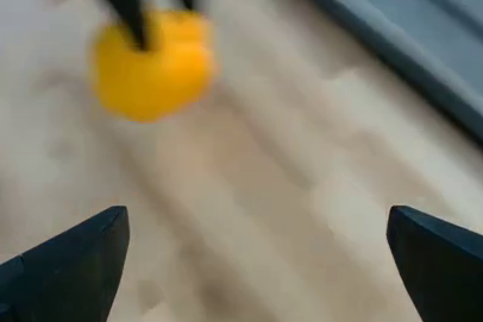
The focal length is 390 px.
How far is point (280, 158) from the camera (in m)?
0.32
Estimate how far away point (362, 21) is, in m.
0.37
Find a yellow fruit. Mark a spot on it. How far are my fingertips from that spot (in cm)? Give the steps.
Where the fingertips would meet: pixel (268, 229), depth ≈ 10.9 cm
Yellow fruit: pixel (152, 81), depth ≈ 24.3 cm
Forward = object depth - fingertip depth = 24.3 - 10.9 = 13.4 cm
Right of the fingertips ≈ -6.0 cm
Down from the fingertips ≈ -7.0 cm
Distance = sqrt(forward^2 + right^2 + down^2) = sqrt(13.4^2 + (-6.0)^2 + (-7.0)^2) = 16.3 cm
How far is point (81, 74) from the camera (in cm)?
37.0
